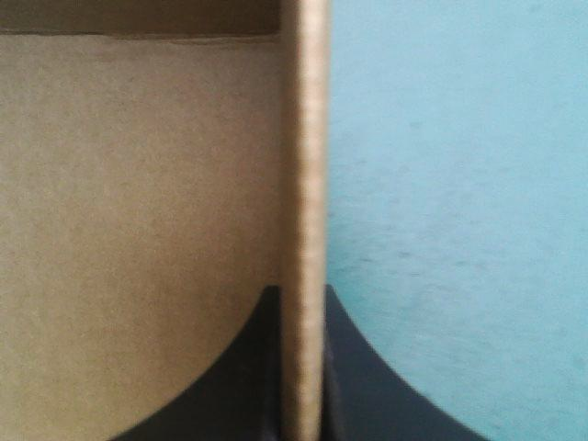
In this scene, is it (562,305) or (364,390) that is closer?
(364,390)

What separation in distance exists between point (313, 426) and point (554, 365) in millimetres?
202

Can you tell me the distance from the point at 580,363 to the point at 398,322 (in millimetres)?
95

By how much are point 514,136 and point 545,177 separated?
2.7 centimetres

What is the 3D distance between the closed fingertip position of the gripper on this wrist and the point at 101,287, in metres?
0.09

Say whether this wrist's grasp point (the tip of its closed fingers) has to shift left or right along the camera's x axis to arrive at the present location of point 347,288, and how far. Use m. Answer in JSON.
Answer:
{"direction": "right", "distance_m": 0.028}

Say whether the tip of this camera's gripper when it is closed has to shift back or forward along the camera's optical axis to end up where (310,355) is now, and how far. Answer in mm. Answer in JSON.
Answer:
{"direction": "back", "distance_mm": 37}

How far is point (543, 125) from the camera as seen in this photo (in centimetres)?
24.3

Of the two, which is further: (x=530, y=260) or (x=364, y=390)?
(x=530, y=260)

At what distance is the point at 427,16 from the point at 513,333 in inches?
6.81

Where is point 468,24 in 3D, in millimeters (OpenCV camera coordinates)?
(95, -94, 247)

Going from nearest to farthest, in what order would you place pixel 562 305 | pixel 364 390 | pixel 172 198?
1. pixel 364 390
2. pixel 172 198
3. pixel 562 305

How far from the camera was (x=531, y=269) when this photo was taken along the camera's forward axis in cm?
23.8

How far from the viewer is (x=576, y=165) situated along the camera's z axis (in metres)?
0.24

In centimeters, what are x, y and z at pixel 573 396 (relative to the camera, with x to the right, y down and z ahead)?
(14.4, 10.1, 23.4)

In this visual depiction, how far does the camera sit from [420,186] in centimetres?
24.2

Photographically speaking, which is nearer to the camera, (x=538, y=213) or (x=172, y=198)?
(x=172, y=198)

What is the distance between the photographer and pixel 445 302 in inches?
9.36

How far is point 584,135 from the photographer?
9.55 inches

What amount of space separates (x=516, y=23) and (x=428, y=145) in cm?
8.2

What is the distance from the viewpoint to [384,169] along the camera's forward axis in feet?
0.80

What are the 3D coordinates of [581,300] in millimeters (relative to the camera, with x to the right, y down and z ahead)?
(149, 53, 237)

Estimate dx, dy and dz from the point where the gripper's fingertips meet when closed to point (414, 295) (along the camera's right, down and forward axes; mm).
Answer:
(62, 18, 116)

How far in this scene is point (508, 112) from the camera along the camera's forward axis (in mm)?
244

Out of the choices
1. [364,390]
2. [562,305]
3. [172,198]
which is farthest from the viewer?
[562,305]

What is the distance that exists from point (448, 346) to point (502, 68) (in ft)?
0.49

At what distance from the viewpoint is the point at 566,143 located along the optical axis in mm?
243
